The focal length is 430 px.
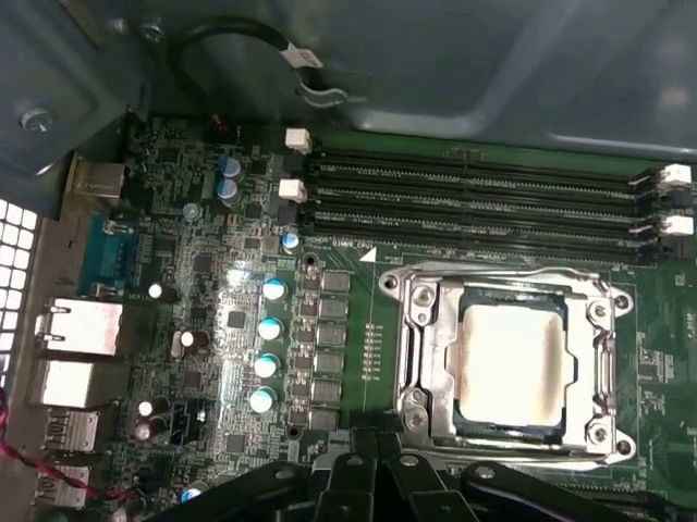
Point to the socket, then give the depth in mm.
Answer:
(419,360), 166 mm

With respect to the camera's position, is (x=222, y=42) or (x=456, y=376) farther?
(x=456, y=376)

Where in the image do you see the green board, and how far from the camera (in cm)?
(219, 273), 17.5 cm

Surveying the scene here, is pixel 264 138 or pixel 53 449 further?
pixel 264 138

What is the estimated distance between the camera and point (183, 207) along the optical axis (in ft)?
0.586

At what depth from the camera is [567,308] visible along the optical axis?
0.169m

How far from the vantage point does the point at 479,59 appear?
0.139 metres

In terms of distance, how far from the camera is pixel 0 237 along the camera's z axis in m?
0.124

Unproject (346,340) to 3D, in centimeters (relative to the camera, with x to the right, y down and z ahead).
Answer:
(-0.1, 3.0, 17.2)

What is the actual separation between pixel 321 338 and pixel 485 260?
74 millimetres

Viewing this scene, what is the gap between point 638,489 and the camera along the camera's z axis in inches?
6.52

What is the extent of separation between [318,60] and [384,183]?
5.5 centimetres

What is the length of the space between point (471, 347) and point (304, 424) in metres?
0.071

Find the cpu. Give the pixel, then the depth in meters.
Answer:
(512,364), 0.164 meters

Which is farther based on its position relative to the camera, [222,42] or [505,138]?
[505,138]

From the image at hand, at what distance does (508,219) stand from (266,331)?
10.8 cm

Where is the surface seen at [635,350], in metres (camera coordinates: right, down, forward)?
(0.117, 0.035, 0.174)

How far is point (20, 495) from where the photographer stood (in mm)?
138

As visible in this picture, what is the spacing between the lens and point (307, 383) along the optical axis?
0.168 meters

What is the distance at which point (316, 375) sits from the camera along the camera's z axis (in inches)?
6.50
